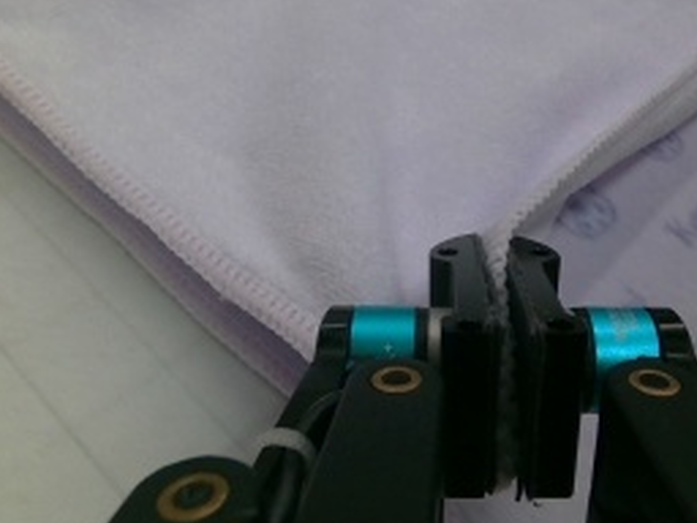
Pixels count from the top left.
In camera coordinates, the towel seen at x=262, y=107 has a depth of 6.6 inches.
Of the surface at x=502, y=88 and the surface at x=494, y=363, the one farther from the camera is the surface at x=502, y=88.
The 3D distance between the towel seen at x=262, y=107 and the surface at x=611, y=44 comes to 5.2 inches.
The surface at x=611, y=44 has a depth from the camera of 8.2 inches.
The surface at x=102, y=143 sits 5.7 inches from the camera.
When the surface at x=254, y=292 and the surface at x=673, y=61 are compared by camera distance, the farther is the surface at x=673, y=61.
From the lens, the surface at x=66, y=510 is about 4.4 inches away.
